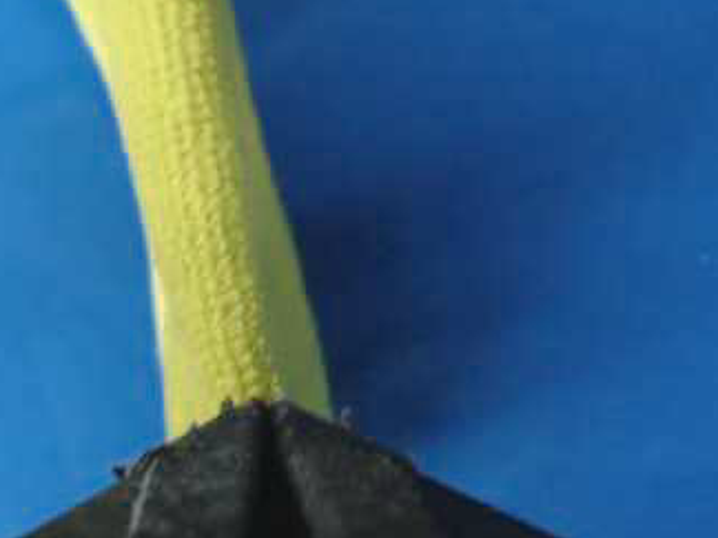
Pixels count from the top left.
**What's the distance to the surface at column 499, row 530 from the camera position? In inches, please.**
It's roughly 4 inches from the lens.

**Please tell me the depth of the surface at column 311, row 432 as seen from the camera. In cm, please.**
About 14 centimeters.

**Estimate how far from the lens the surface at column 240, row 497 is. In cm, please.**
Estimated at 12 centimeters.

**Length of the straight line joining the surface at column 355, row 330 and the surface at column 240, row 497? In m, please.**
Just about 0.19 meters.

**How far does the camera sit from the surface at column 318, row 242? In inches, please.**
Close to 12 inches.

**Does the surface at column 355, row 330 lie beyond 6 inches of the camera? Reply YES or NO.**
YES

